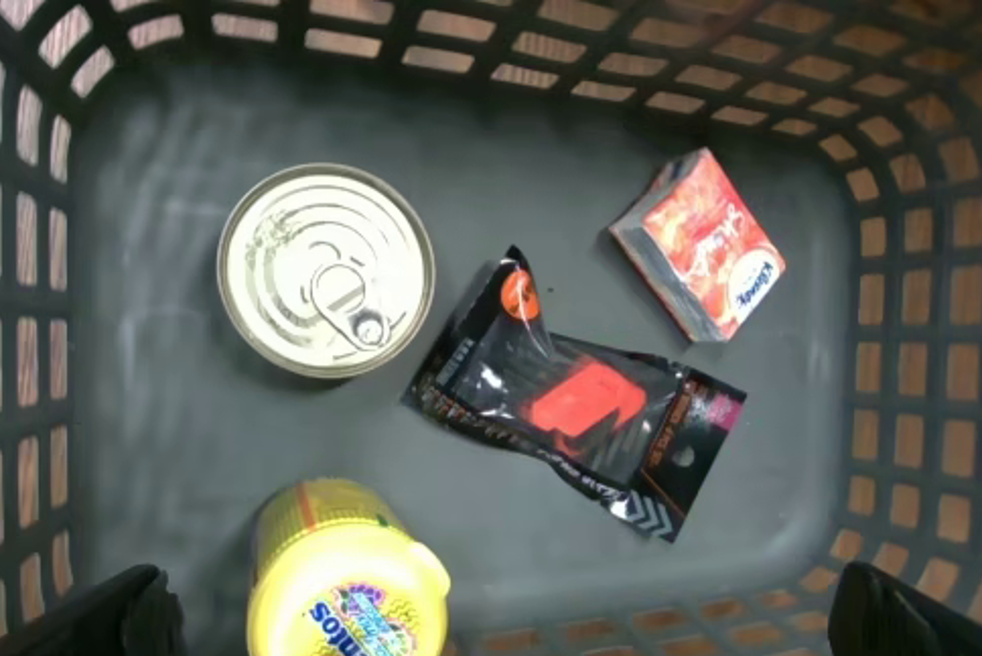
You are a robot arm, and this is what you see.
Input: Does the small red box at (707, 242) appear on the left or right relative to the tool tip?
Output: Right.
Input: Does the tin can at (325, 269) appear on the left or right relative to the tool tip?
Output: Left.
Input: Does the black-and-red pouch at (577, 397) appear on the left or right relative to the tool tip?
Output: Right.
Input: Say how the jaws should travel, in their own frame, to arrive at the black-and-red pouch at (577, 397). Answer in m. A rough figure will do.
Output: Go 0.03 meters to the right, 0.06 meters down and 0.18 meters forward.
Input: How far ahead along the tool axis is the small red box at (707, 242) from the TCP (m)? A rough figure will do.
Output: 0.21 meters ahead.
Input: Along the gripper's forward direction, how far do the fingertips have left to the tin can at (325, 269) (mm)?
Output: Approximately 154 millimeters.
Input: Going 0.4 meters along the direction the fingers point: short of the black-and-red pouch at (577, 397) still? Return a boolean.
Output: false
